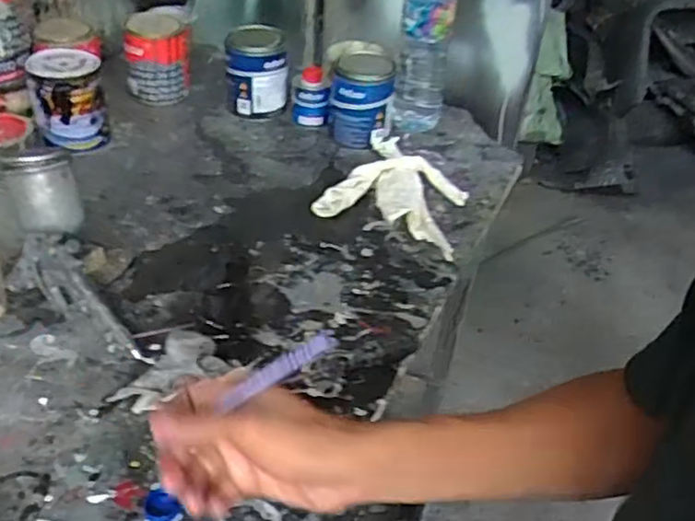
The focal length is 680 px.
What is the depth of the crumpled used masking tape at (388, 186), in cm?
106.0
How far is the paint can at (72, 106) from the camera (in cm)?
108.9
